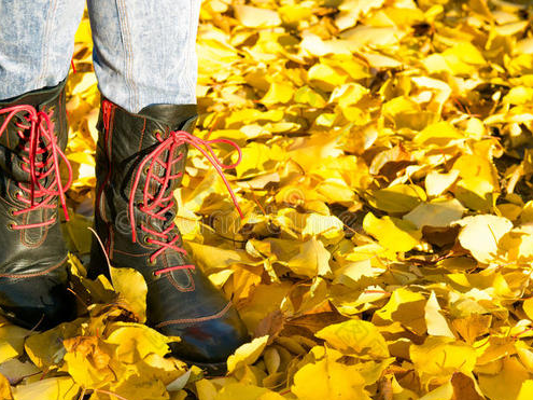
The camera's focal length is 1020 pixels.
Could you figure out which of the boot toe at (32, 301) and point (236, 157) is farther away?
point (236, 157)
Could you figure out which of point (127, 31) and point (210, 72) is farther away?
point (210, 72)
Measure the boot toe at (32, 301) to the pair of boots at (122, 216), straight line. [centimeters] Round it.
13
How far away does the pair of boots sit from the point where this was shot? [centimeters] Round it.
112
what is distance of the black leather boot at (155, 232) to the camera
[centimeters] Round it.
112
From this vantage point, how far off is point (30, 271)? [centimeters] Round it.
113
